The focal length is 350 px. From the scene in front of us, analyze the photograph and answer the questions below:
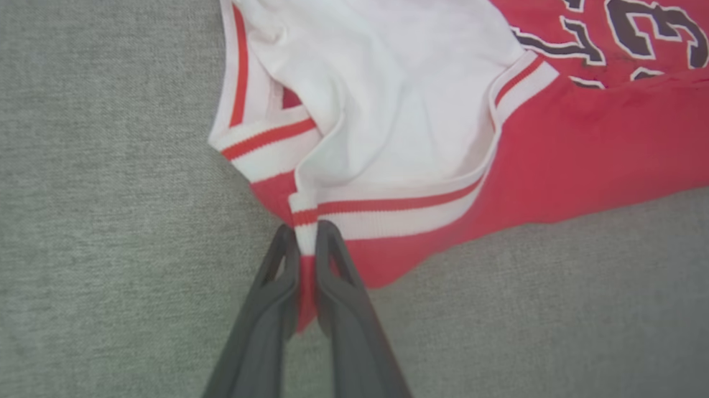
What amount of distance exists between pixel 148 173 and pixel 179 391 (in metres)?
0.08

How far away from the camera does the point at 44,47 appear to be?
12.3cm

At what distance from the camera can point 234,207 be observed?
13.1cm

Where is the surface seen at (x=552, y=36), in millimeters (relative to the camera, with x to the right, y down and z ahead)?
(102, -84, 189)

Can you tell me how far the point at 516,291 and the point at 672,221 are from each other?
10.7 cm

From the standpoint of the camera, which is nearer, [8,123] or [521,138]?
[8,123]

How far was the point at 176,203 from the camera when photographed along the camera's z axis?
126 millimetres

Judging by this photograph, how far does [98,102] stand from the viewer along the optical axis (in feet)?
0.41

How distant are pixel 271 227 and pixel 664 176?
0.646ft

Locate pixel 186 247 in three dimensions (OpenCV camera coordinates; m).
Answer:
(-0.062, 0.018, 0.124)

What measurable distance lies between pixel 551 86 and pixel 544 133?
0.02 m

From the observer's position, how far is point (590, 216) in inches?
7.06

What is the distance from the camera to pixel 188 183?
0.13 m

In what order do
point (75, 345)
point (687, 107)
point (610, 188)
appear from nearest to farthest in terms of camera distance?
point (75, 345) → point (610, 188) → point (687, 107)

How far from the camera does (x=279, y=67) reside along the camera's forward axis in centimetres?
13.1

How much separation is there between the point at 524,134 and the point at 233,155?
127 millimetres

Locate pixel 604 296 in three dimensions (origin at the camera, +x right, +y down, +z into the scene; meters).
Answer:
(0.121, 0.047, 0.177)

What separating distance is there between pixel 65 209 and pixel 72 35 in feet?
0.23

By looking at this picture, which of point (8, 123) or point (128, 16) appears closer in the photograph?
point (8, 123)

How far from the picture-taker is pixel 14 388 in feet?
0.33

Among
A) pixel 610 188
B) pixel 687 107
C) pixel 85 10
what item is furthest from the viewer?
pixel 687 107

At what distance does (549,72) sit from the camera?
17.1 centimetres
